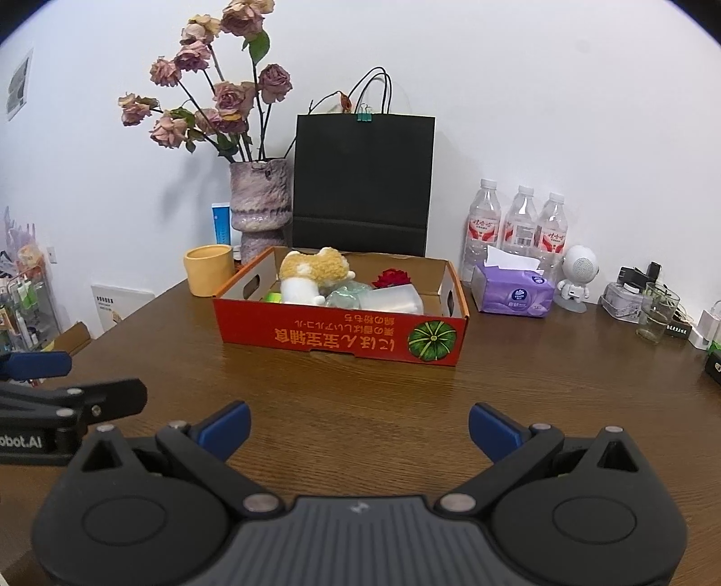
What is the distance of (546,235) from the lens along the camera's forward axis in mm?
576

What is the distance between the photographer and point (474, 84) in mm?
517

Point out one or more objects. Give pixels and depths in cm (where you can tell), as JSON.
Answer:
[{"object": "tissue pack", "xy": [513, 293], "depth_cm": 54.0}, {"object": "red cardboard box", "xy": [338, 336], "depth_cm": 42.0}, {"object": "yellow mug", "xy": [209, 270], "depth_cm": 56.6}, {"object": "yellow-and-white plush toy", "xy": [311, 272], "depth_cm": 47.7}, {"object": "red flower", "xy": [392, 277], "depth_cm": 51.9}, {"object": "clear plastic tub", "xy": [399, 299]}]

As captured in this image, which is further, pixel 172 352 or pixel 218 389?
pixel 172 352

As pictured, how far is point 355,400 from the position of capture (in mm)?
363

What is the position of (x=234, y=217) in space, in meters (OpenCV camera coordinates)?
(-0.268, -0.229, 0.649)

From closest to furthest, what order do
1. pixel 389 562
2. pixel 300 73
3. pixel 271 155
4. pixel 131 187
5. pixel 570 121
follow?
pixel 389 562 → pixel 570 121 → pixel 300 73 → pixel 271 155 → pixel 131 187

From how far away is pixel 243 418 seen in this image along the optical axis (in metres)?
0.12

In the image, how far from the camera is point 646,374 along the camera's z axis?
1.325 feet

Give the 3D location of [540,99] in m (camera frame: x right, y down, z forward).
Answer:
(0.365, -0.460, 0.492)

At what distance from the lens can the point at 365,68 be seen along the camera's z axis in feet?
1.80

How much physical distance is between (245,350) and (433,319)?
0.25 m

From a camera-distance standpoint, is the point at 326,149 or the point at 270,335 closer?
the point at 270,335

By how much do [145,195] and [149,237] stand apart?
0.14 meters

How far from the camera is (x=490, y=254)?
0.58 meters

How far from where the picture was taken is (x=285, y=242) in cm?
72.6

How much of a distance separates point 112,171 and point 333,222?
2.796 feet

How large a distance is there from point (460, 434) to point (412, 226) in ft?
1.25
